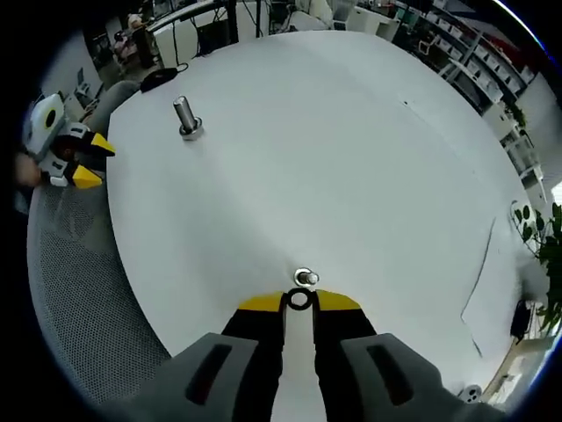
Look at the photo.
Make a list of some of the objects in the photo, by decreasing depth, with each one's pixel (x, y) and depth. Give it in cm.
- silver metal bolt: [190, 127]; 21.5 cm
- silver metal bolt: [305, 277]; 17.7 cm

